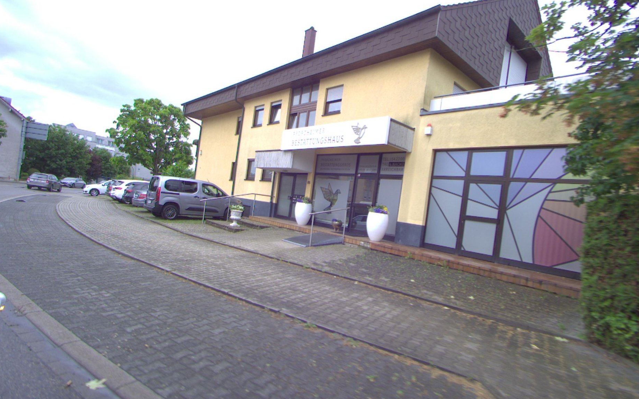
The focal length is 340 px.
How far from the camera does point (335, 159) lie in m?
13.6

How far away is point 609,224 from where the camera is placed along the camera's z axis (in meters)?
4.05

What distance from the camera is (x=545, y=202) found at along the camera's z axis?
7918 mm

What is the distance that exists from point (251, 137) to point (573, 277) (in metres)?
15.5

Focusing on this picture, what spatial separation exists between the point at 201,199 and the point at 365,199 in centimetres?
765

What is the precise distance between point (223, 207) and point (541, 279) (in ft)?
42.3

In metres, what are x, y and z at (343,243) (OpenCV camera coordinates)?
(0.75, 1.35, 10.68)

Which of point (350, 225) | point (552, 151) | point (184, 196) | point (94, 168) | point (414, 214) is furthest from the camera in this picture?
point (94, 168)

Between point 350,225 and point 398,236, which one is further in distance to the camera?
point 350,225

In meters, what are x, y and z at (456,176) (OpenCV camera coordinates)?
(3.90, -0.63, 9.68)

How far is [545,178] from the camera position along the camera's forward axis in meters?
8.02

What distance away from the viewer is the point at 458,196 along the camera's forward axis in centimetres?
959

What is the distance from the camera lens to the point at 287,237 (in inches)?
454

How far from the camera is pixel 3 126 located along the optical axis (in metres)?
38.5

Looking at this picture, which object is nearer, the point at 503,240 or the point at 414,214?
the point at 503,240

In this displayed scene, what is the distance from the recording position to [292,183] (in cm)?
1679

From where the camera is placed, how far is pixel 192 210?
1513cm

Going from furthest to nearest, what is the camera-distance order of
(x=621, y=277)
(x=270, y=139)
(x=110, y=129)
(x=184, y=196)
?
(x=110, y=129), (x=270, y=139), (x=184, y=196), (x=621, y=277)

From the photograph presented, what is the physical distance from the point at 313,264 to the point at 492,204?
494 centimetres

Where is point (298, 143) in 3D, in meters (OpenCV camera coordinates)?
(-0.78, -2.02, 12.88)

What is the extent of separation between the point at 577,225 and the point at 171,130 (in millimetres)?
35598

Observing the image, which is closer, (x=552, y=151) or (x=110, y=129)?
(x=552, y=151)

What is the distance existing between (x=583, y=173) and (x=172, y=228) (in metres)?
11.4
